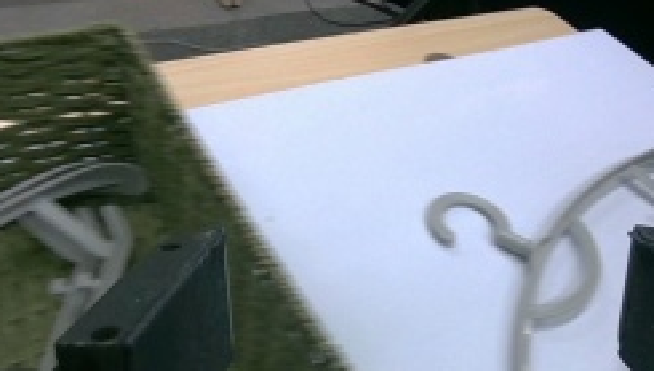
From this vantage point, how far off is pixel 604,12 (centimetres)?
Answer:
118.9 cm.
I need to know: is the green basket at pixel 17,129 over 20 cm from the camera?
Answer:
Yes.
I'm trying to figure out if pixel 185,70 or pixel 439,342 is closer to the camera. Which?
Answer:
Pixel 439,342.
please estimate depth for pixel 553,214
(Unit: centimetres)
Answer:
46.9 cm.
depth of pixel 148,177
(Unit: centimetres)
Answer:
38.5 cm.
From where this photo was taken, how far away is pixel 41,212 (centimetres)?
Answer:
34.7 cm.
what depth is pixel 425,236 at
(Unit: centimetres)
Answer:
43.1 cm.
